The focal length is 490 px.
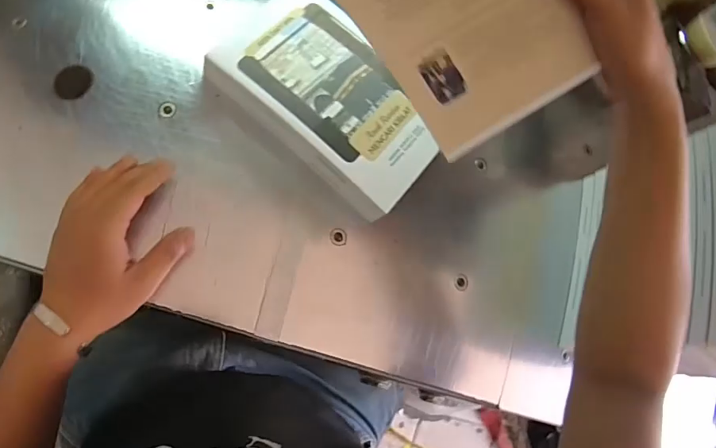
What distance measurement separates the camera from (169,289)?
40.6cm

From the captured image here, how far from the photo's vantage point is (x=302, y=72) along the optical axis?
1.440ft

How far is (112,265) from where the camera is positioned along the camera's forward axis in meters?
0.34

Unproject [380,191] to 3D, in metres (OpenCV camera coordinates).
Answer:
(0.020, -0.029, 0.443)

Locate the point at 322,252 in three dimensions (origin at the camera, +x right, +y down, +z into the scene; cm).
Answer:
(-3.3, 2.7, 45.5)

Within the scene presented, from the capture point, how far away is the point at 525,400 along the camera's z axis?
20.39 inches

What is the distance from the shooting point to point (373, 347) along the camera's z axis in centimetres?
47.9

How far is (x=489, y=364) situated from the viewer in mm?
668

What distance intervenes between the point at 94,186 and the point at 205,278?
12.8 cm

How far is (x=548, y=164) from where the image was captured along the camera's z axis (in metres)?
0.71

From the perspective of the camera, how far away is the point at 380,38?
0.29 metres

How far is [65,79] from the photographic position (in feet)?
1.29

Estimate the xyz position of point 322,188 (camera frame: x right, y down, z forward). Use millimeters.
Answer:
(-33, -33, 465)
